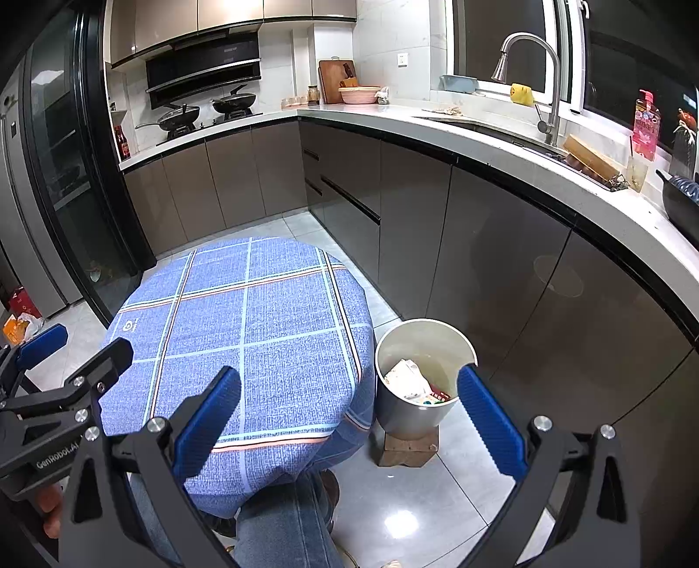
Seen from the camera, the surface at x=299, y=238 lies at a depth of 67 inches.
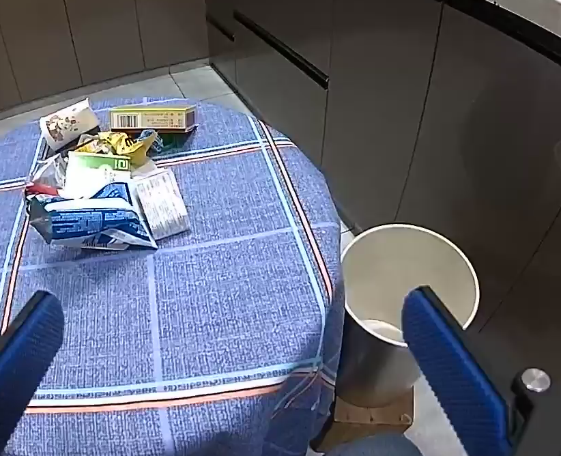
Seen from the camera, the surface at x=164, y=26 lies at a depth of 67 inches.
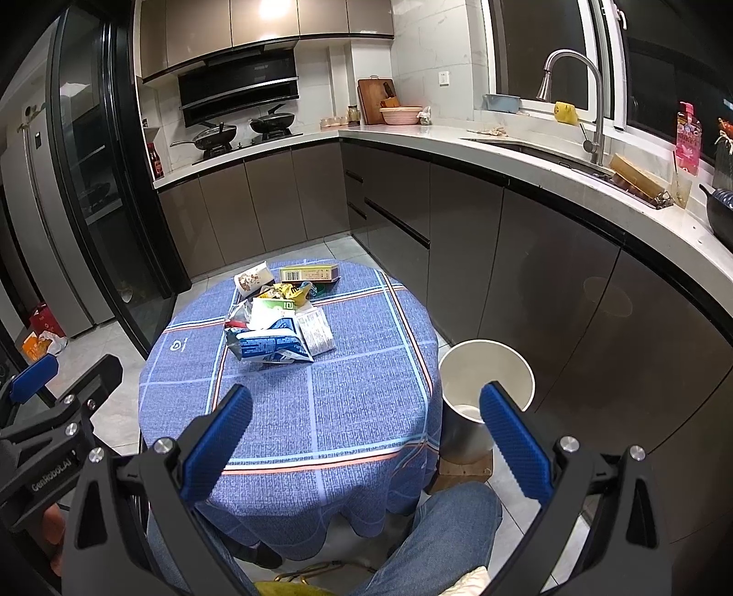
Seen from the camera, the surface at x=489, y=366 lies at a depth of 23 inches.
